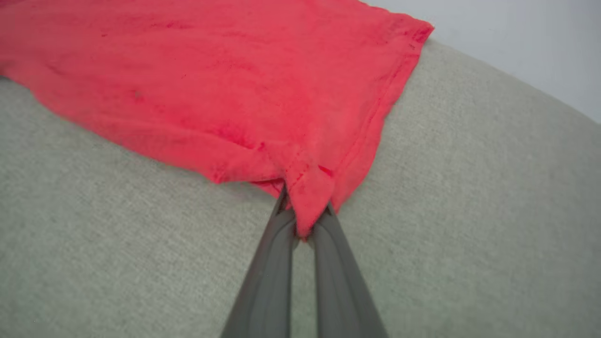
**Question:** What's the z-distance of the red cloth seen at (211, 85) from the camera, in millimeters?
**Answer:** 174 millimeters.

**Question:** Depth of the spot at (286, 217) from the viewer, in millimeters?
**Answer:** 80 millimeters.

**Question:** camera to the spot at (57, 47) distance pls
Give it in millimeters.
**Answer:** 176 millimeters.

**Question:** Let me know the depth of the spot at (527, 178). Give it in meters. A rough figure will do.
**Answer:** 0.18 meters.

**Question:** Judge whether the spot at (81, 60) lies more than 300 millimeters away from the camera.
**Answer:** No.

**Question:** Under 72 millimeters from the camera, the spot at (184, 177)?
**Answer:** No.

